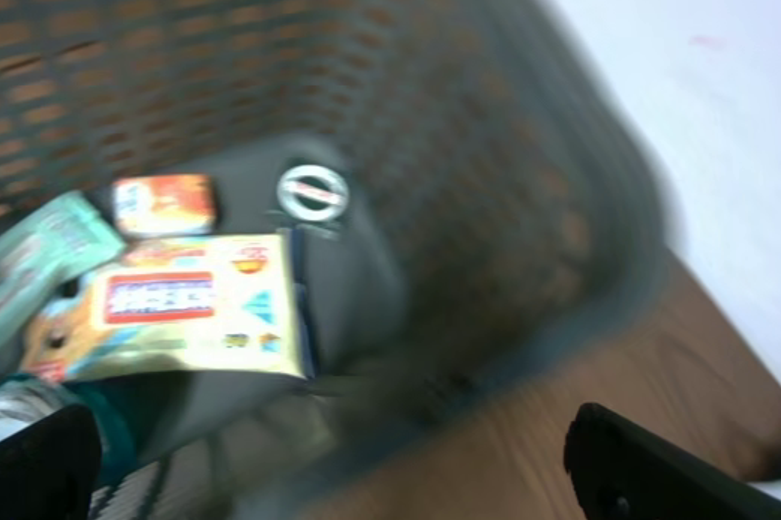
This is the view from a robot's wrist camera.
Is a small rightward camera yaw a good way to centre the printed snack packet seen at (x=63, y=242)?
No
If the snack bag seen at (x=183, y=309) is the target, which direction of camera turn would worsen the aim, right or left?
Right
